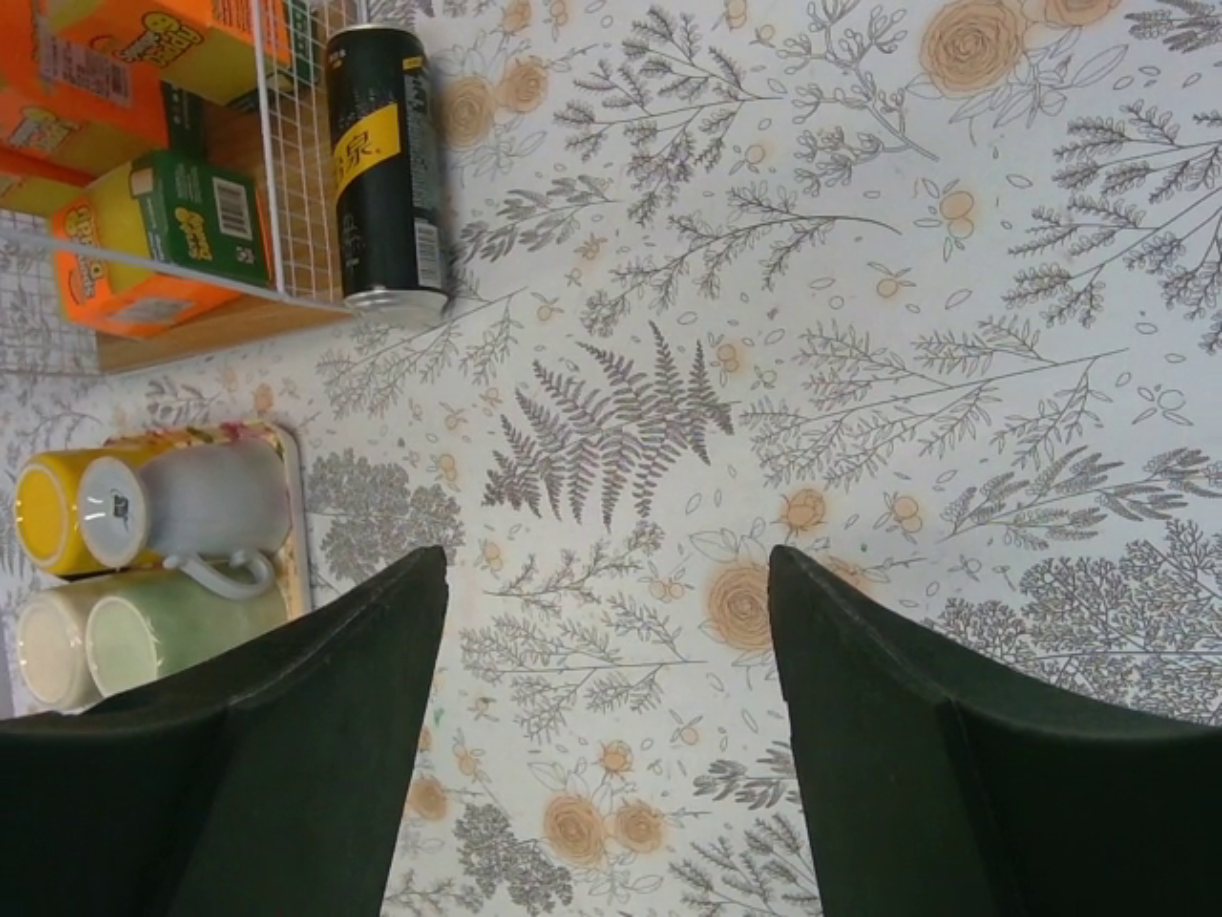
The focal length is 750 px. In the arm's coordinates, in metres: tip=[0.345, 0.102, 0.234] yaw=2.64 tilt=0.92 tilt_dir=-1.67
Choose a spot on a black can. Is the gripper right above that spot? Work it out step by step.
Black can: at (379, 94)
Going straight down, the gripper lands at: (833, 488)
Offset right in the image ≈ -0.222 m
Offset up in the image ≈ 0.201 m
Image right, in the arm's axes = (cos(yaw), sin(yaw)) = (cos(2.64), sin(2.64)) = (-0.877, 0.481)
Image up, in the arm's axes = (-sin(yaw), cos(yaw)) = (-0.481, -0.877)
Move = offset right × image right + offset up × image up = -0.222 × (-0.877, 0.481) + 0.201 × (-0.481, -0.877) = (0.098, -0.283) m
Target = tip + move = (0.345, 0.102) + (0.098, -0.283) = (0.443, -0.181) m
Distance to move = √(0.098² + (-0.283)²) = 0.299 m
Lined up (within 0.02 m)? 0.299 ≥ 0.02, so no
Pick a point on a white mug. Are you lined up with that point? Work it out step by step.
White mug: at (201, 505)
Going straight down, the gripper lands at: (833, 488)
Offset right in the image ≈ -0.363 m
Offset up in the image ≈ -0.019 m
Image right, in the arm's axes = (cos(yaw), sin(yaw)) = (cos(2.64), sin(2.64)) = (-0.877, 0.481)
Image up, in the arm's axes = (-sin(yaw), cos(yaw)) = (-0.481, -0.877)
Move = offset right × image right + offset up × image up = -0.363 × (-0.877, 0.481) + (-0.019) × (-0.481, -0.877) = (0.327, -0.158) m
Target = tip + move = (0.345, 0.102) + (0.327, -0.158) = (0.672, -0.056) m
Distance to move = √(0.327² + (-0.158)²) = 0.363 m
Lined up (within 0.02 m)? 0.363 ≥ 0.02, so no
